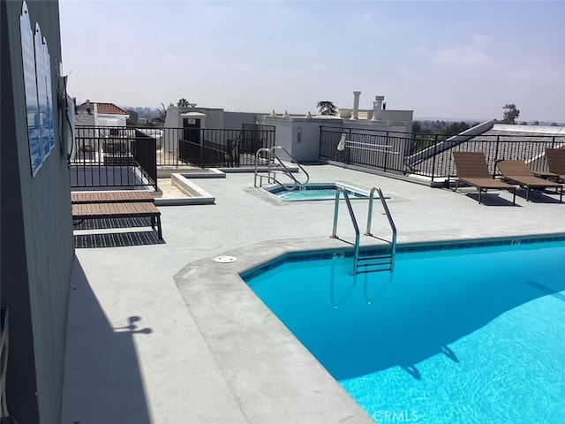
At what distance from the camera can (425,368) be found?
455 cm

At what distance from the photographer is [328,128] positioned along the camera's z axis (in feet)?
57.5

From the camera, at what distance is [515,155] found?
18.2m

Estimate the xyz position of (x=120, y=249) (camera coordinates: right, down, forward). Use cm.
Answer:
(-209, 49, 619)

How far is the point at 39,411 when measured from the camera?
6.28ft

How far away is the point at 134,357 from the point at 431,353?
9.68 ft

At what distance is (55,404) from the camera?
2561mm

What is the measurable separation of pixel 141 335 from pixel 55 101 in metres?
1.95

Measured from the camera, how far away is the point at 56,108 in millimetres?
3674

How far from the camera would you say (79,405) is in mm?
2947

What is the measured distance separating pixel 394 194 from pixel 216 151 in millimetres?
7079

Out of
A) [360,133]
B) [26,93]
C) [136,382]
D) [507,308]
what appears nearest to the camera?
[26,93]

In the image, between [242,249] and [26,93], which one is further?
[242,249]

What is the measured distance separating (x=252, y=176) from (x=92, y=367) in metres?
10.4

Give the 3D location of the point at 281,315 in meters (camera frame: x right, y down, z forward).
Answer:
(-0.01, 1.17, 5.39)

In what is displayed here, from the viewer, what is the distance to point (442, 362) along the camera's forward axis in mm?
4680

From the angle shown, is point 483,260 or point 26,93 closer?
point 26,93

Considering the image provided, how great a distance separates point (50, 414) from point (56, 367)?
49cm

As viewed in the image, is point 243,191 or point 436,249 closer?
point 436,249

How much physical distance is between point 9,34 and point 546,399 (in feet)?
15.2

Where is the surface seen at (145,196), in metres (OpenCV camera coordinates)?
(-2.15, -0.24, 7.48)

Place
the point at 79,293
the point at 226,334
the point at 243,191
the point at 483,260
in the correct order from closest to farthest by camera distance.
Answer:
1. the point at 226,334
2. the point at 79,293
3. the point at 483,260
4. the point at 243,191

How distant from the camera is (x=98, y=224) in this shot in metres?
7.45
